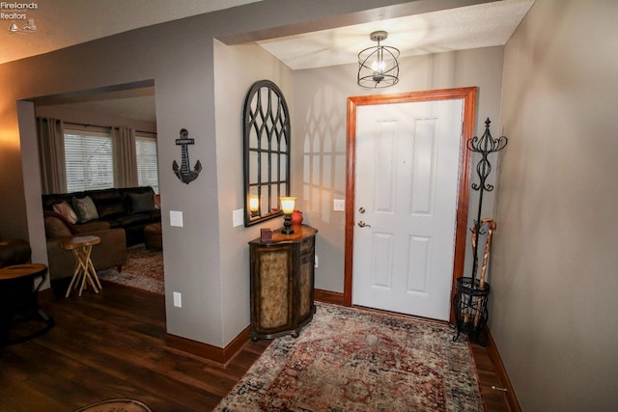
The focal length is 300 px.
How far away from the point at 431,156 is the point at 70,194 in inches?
226

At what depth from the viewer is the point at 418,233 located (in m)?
2.89

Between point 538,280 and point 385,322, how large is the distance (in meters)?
1.53

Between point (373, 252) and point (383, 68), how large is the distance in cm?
177

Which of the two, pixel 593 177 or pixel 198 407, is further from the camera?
pixel 198 407

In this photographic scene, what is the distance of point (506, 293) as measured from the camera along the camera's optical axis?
2133 mm

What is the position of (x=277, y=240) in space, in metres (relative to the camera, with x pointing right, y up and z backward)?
(-0.26, -0.29, -2.48)

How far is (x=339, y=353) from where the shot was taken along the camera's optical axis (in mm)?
2375

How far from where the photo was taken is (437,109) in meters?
2.71

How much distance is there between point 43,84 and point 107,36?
993 mm

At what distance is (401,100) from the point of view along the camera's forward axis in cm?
281

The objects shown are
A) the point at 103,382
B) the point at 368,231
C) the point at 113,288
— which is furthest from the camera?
the point at 113,288

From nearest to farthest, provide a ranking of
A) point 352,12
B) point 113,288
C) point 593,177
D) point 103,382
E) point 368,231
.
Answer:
1. point 593,177
2. point 352,12
3. point 103,382
4. point 368,231
5. point 113,288

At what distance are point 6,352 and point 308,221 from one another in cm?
278

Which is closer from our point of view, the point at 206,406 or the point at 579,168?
the point at 579,168

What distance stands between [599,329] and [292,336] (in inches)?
81.0

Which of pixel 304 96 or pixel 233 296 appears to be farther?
pixel 304 96

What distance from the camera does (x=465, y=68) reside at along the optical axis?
2.61 metres

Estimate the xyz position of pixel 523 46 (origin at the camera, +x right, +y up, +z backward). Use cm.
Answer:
(147, 109, -202)

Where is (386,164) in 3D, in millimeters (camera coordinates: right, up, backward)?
(768, 410, -2928)

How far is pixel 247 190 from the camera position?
246cm

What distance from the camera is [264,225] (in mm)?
2818

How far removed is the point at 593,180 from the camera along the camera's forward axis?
46.6 inches
